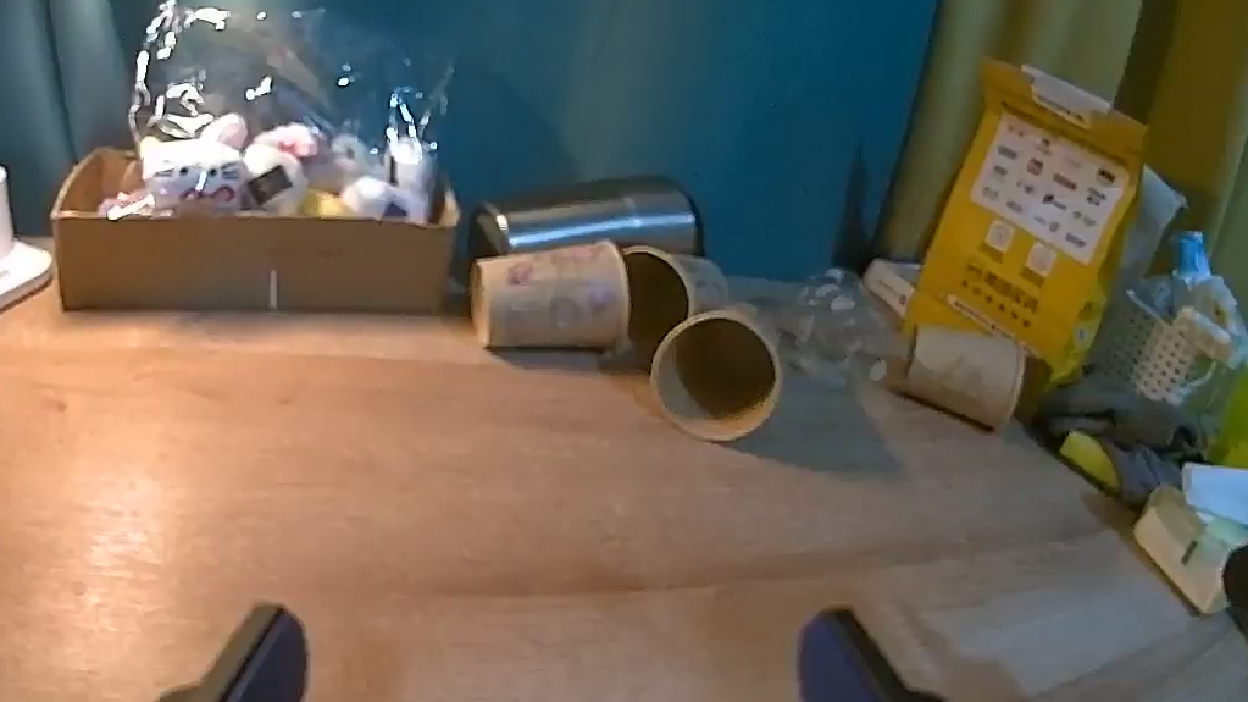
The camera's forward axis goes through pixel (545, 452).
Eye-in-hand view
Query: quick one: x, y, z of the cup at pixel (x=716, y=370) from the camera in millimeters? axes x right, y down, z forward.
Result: [102, -35, 447]
